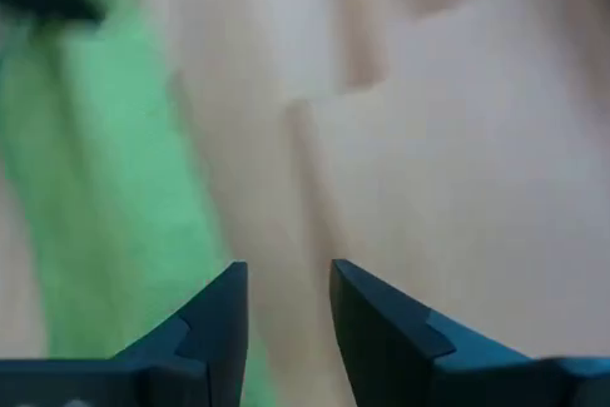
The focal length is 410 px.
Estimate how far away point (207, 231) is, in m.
0.18
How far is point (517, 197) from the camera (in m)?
0.16
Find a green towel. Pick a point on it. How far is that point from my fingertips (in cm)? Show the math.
Where the fingertips would meet: pixel (286, 279), depth ≈ 11.0 cm
Green towel: pixel (93, 143), depth ≈ 18.2 cm
Forward = object depth - fingertip depth = 18.2 - 11.0 = 7.2 cm
Right of the fingertips ≈ -8.0 cm
Down from the fingertips ≈ -4.8 cm
Straight-line distance = √(forward² + right² + down²) = √(7.2² + (-8.0)² + (-4.8)²) = 11.8 cm
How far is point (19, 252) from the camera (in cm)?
19.0
